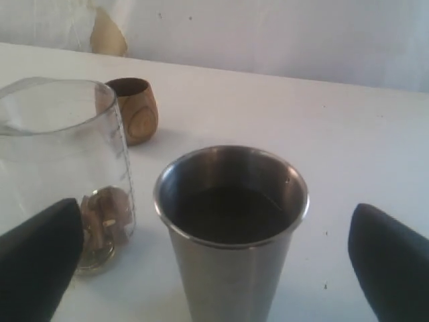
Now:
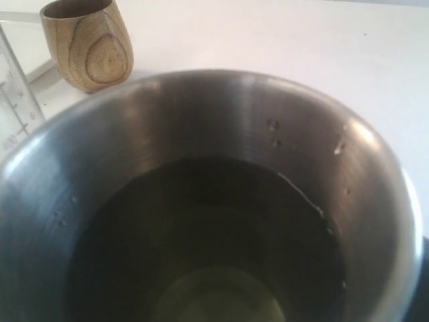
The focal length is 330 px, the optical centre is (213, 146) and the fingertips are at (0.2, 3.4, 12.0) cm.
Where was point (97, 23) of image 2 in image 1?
[139, 99]
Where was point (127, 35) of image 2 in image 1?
[156, 106]
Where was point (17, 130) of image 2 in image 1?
[125, 170]
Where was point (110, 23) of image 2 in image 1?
[147, 99]
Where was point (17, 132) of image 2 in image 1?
[125, 172]
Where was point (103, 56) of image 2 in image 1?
[141, 120]
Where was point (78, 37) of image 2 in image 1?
[126, 108]
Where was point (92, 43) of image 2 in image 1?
[135, 112]
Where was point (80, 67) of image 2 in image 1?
[125, 128]
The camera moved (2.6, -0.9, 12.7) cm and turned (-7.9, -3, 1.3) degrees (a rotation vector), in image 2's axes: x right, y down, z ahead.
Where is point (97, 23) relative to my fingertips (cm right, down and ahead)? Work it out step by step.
Same point in image 1: (139, 99)
Lens distortion: small
Corrected for the turn = (139, 99) rotated by (7.9, 3, -1.3) degrees = (153, 54)
Parallax in x = 153 − 97 = 56 px
Pixels from centre = 153 − 213 = -60 px
Depth = (focal length × move right − pixels from centre × move ahead) / parallax = (330 × 2.6 − (-60) × 12.7) / 56 = (858 − (-762)) / 56 = 1620 / 56 = 28.9 cm
Right of the camera = (x − centre x) × depth / focal length = (97 − 213) × 28.9 / 330 = -10.2 cm
Down from the camera = (y − centre y) × depth / focal length = (23 − 146) × 28.9 / 330 = -10.8 cm
From the fingertips = (right, down, depth) − fingertips = (-10.2, -10.8, 28.9) − (0.2, 3.4, 12.0) = (-10.4, -14.2, 16.9) cm
Between the fingers? no
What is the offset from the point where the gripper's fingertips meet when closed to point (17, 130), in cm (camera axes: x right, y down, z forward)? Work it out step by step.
Same point in image 1: (125, 170)
Lens distortion: small
Corrected for the turn = (125, 170) rotated by (7.9, 3, -1.3) degrees = (143, 126)
Parallax in x = 143 − 17 = 126 px
Pixels from centre = 143 − 213 = -70 px
Depth = (focal length × move right − pixels from centre × move ahead) / parallax = (330 × 2.6 − (-70) × 12.7) / 126 = (858 − (-889)) / 126 = 1747 / 126 = 13.9 cm
Right of the camera = (x − centre x) × depth / focal length = (17 − 213) × 13.9 / 330 = -8.3 cm
Down from the camera = (y − centre y) × depth / focal length = (130 − 146) × 13.9 / 330 = -0.7 cm
From the fingertips = (right, down, depth) − fingertips = (-8.3, -0.7, 13.9) − (0.2, 3.4, 12.0) = (-8.5, -4.1, 1.9) cm
Between the fingers? no
